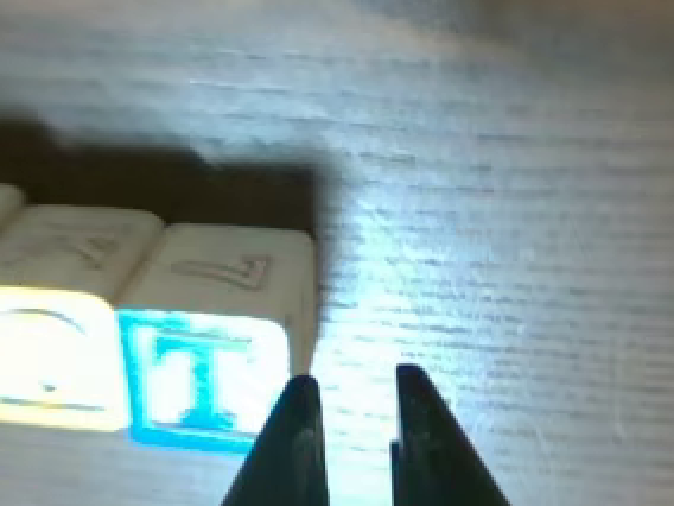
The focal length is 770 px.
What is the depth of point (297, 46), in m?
0.139
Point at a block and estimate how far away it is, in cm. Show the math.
Pixel: (34, 291)
Endpoints: (37, 423), (60, 208)
Apparent size = √((60 - 37)² + (423 - 208)²) = 216 px
Real size ≈ 4.0 cm
Depth = focal length × real size / apparent size = 770 × 4.0 / 216 = 14.3 cm
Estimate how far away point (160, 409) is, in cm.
13.6
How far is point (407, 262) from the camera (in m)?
0.153
